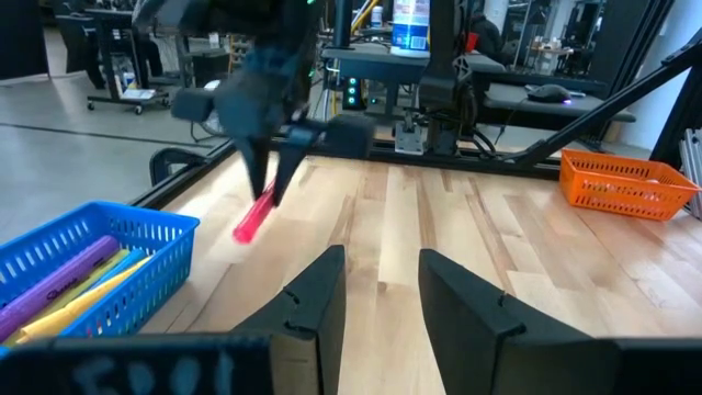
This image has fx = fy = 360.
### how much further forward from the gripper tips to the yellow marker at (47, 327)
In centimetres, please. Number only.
9.2

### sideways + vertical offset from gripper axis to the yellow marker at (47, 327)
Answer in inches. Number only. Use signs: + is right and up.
-8.4, -4.0

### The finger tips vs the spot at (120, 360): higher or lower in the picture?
higher

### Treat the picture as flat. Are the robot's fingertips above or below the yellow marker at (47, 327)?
above

